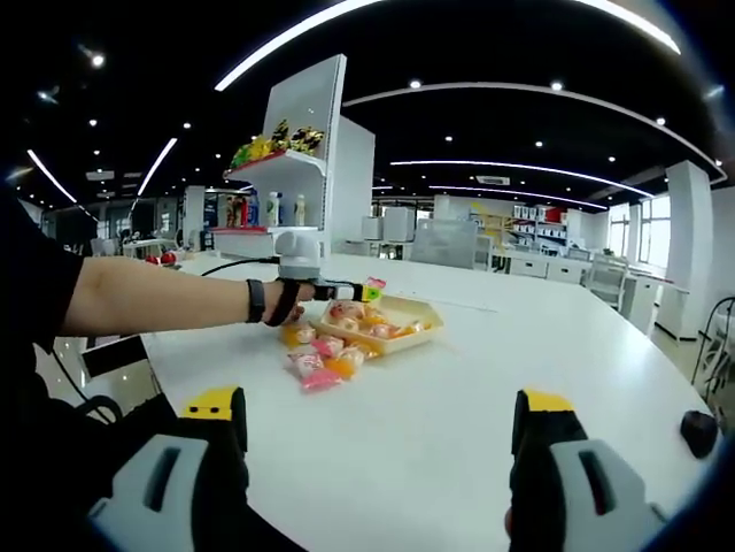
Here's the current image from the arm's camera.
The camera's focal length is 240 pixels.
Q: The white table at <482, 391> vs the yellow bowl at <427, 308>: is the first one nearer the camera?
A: Yes
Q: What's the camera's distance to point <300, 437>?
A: 0.176 m
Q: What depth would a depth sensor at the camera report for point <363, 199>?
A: 3.581 m
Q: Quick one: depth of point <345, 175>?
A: 3.134 m
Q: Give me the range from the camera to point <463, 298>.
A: 0.636 m
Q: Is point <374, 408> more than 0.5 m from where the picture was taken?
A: No
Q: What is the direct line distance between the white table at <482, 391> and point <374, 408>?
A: 0.131 m
